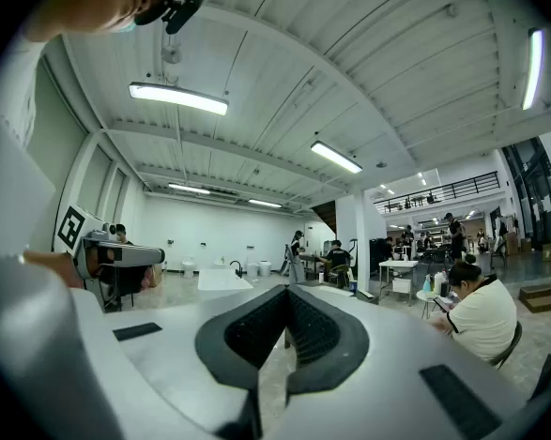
Please tell me the depth of pixel x=195, y=282 as seen from the camera. Use meters. Number only.
3.71
Determine whether pixel x=235, y=123 is positioned farther from the camera than pixel x=191, y=189. (yes/no)
No
Which one is farther, camera-wise: pixel x=416, y=169 or pixel x=257, y=257?
pixel x=257, y=257
